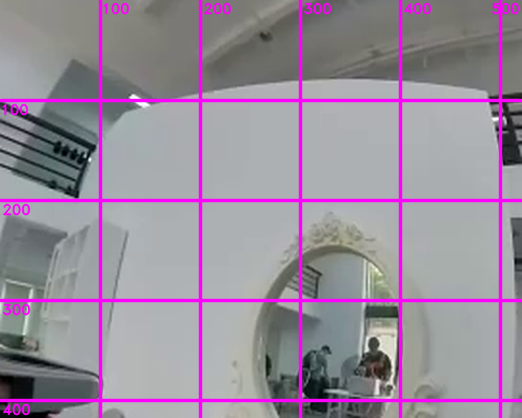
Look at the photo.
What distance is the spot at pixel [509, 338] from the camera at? Roughly 447 millimetres.
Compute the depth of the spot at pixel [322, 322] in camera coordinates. Maybe 771 millimetres.
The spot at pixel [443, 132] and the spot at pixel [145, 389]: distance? About 1555 millimetres.
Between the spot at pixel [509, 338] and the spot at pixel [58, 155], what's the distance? 4873 millimetres or so.
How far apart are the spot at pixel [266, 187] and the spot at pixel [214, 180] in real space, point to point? Straight line: 365 millimetres.
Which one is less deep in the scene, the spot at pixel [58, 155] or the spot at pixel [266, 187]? The spot at pixel [266, 187] is nearer.
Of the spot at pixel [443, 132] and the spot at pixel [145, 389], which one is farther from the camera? Farther: the spot at pixel [145, 389]
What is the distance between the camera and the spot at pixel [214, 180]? 1426 millimetres from the camera.
